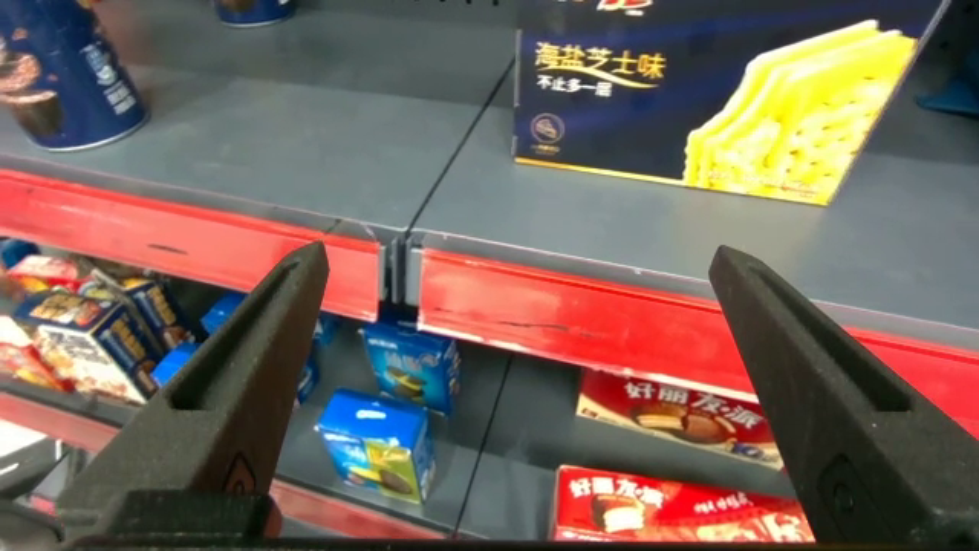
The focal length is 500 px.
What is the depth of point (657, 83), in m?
0.255
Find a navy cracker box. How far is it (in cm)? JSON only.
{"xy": [712, 94], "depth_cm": 25.3}
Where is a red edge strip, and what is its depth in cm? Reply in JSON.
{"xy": [311, 507], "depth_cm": 55.9}
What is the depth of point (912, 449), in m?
0.070
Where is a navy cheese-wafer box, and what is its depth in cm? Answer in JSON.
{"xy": [94, 346], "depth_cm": 55.2}
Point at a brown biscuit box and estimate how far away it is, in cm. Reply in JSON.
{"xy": [705, 420], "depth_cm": 57.3}
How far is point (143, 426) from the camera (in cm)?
7.1
